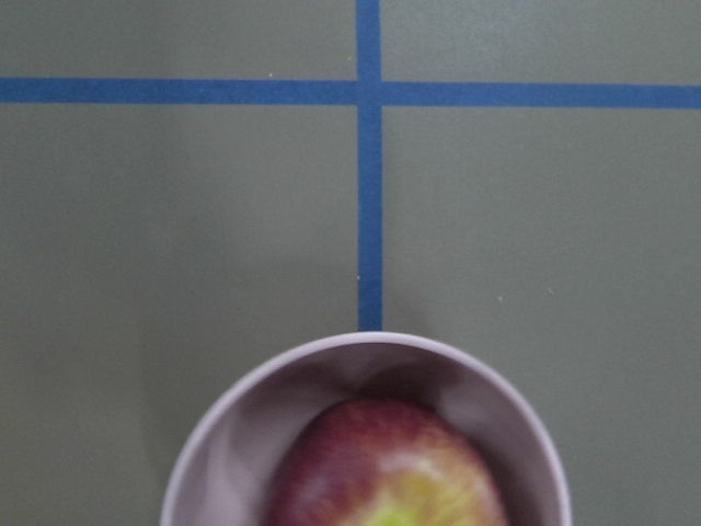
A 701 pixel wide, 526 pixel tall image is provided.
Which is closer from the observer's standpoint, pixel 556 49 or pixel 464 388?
pixel 464 388

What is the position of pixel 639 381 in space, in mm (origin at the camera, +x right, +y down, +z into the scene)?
(130, 53, 229)

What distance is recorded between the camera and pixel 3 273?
210mm

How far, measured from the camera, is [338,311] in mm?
220

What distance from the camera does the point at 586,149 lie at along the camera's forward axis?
22.9 centimetres

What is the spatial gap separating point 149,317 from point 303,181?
0.087m

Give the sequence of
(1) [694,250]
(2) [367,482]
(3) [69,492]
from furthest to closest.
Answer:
1. (1) [694,250]
2. (3) [69,492]
3. (2) [367,482]

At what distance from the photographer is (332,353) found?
0.179m

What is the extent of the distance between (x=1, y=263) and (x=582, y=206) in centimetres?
25.1

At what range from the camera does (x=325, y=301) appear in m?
0.220

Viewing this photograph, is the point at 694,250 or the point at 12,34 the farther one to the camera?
the point at 694,250

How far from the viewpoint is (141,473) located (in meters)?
0.213

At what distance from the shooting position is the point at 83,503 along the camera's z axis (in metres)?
0.211

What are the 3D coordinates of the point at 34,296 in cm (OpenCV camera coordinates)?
(-13.1, 1.3, 21.1)

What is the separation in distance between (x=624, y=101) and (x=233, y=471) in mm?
227

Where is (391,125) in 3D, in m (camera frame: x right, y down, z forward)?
(0.018, -0.061, 0.223)

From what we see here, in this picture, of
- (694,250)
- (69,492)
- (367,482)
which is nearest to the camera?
(367,482)

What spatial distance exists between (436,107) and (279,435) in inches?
5.97

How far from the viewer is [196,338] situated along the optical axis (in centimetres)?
21.5

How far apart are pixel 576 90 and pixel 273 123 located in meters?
0.137

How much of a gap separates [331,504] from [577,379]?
12.9 cm

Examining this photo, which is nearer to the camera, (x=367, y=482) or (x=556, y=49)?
(x=367, y=482)

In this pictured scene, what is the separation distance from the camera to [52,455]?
0.690 feet
